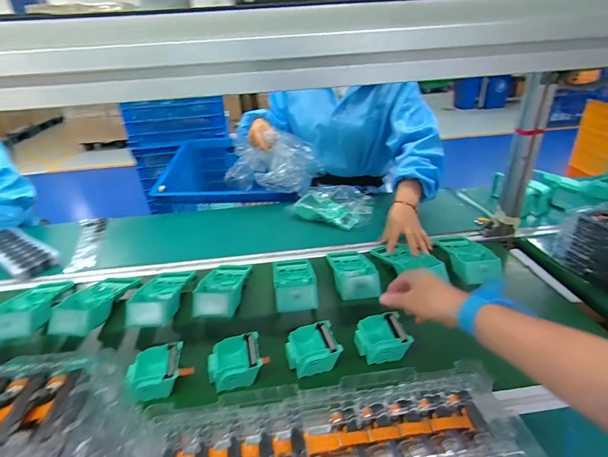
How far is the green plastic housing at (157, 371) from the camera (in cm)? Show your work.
Endpoints: (155, 346), (154, 400)
True size ≈ 8.5 cm
Size in the image = √((155 - 154)² + (400 - 346)²) = 54 px
Focal length ≈ 360 px
Depth = focal length × true size / size in the image = 360 × 8.5 / 54 = 56.7 cm
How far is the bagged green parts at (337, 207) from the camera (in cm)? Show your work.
Endpoints: (298, 199), (370, 218)
True size ≈ 21.8 cm
Size in the image = √((370 - 298)² + (218 - 199)²) = 74 px
Depth = focal length × true size / size in the image = 360 × 21.8 / 74 = 106.1 cm
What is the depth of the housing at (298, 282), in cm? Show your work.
Endpoints: (294, 260), (294, 311)
True size ≈ 11.2 cm
Size in the image = 311 - 260 = 51 px
Depth = focal length × true size / size in the image = 360 × 11.2 / 51 = 79.1 cm
